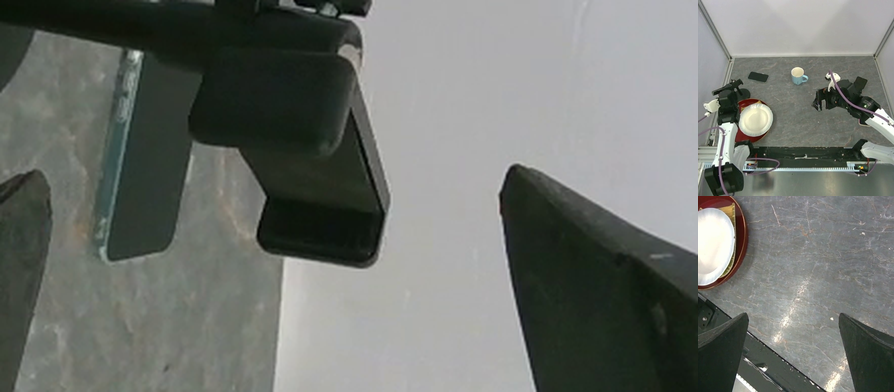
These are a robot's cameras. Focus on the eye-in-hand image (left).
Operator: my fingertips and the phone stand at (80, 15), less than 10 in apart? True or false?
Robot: true
